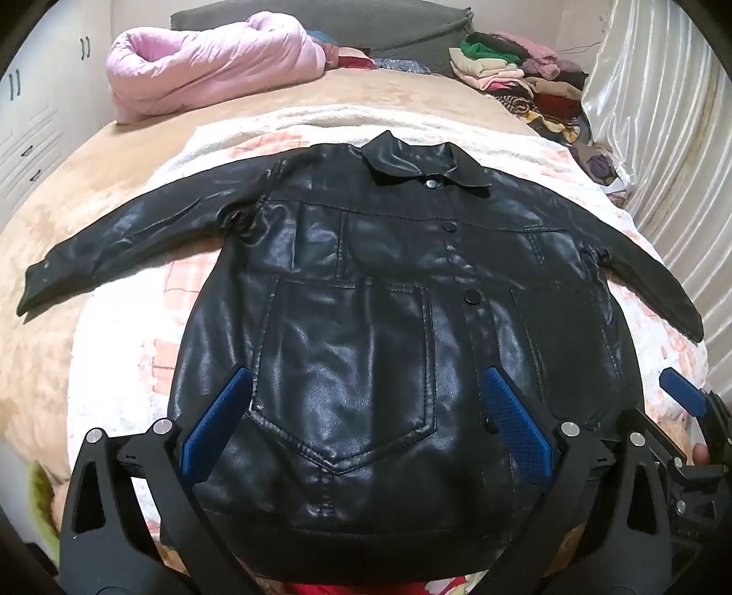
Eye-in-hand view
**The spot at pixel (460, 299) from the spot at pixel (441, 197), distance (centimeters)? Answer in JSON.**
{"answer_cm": 17.1}

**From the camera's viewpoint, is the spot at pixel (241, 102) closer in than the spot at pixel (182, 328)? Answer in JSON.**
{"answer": false}

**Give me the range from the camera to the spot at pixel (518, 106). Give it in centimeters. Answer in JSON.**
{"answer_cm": 121.4}

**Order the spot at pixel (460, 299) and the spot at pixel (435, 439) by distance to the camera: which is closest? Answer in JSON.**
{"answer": "spot at pixel (435, 439)"}

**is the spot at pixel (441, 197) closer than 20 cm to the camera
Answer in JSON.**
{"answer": false}

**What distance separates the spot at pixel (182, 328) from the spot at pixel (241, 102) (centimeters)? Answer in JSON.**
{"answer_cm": 81.9}

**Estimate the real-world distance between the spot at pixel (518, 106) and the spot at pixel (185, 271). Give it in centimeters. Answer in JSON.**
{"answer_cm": 181.0}

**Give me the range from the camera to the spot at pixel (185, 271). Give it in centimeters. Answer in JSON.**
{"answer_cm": 24.3}

